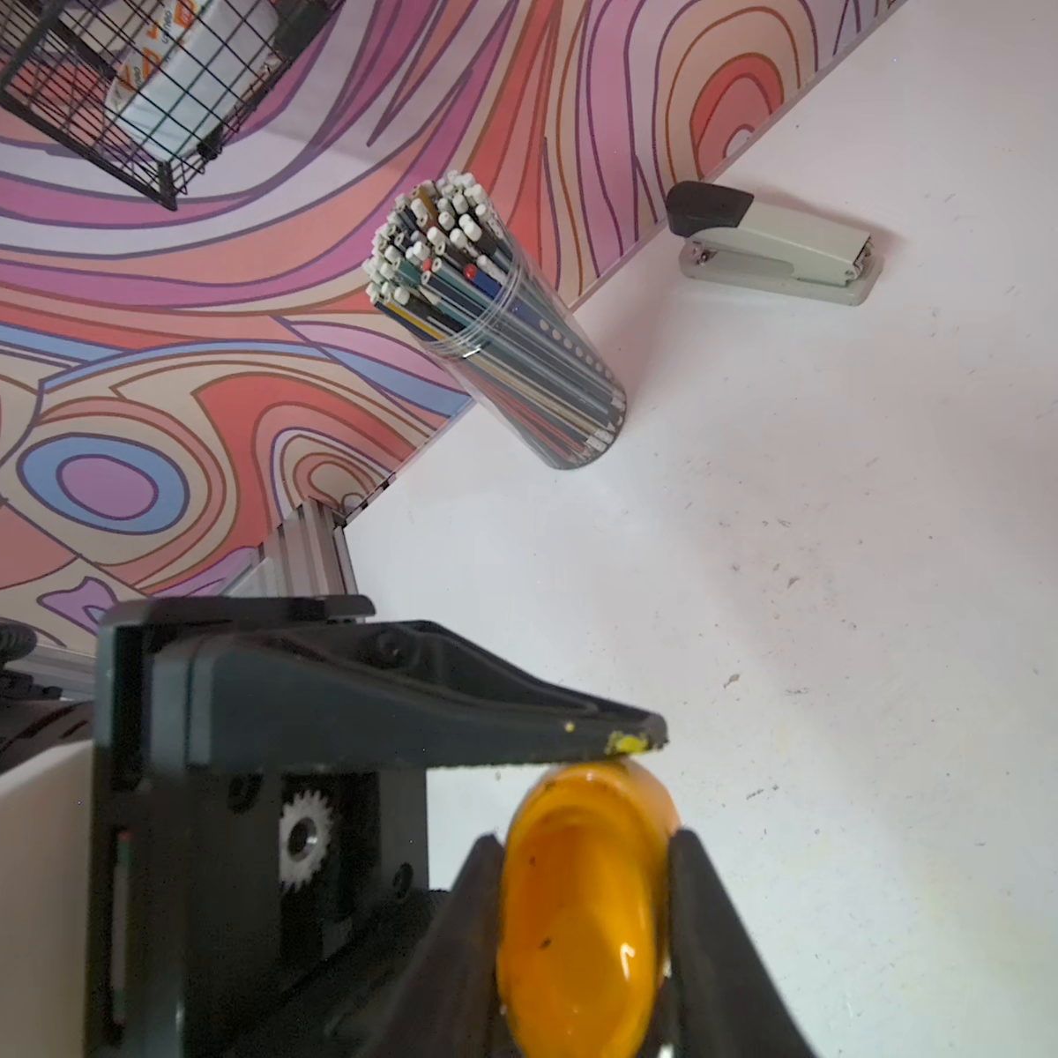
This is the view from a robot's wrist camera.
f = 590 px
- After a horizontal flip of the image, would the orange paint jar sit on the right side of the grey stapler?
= yes
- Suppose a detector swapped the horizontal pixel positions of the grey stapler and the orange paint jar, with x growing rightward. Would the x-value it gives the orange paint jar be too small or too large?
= too large
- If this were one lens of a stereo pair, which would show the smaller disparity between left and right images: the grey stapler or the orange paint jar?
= the grey stapler
